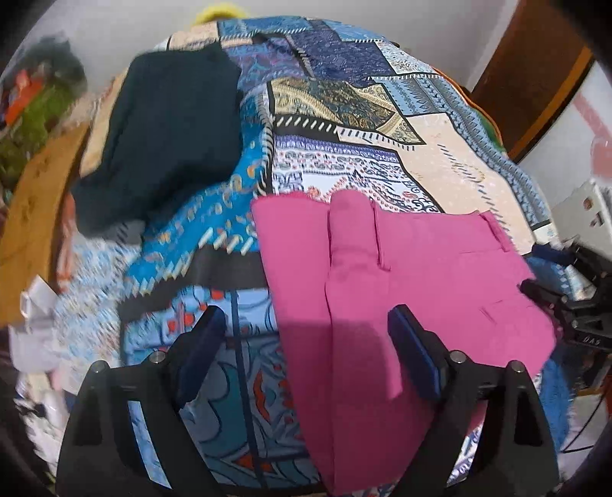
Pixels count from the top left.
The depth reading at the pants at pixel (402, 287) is 12.7 cm.
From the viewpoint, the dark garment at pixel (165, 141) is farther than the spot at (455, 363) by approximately 14.1 cm.
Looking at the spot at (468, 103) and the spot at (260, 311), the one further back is the spot at (468, 103).
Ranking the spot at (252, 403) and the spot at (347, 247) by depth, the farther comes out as the spot at (347, 247).
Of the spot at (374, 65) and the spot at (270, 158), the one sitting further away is the spot at (374, 65).
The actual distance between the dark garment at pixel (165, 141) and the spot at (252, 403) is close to 25.5 cm.
